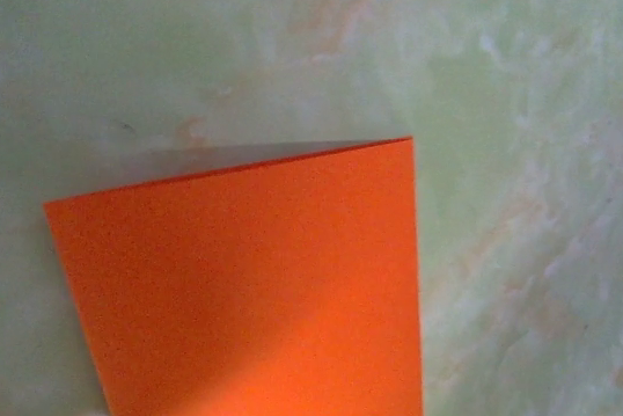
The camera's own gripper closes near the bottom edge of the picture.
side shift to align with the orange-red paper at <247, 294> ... Left by 1.0 inches.
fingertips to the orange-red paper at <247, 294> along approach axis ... 1.0 inches.
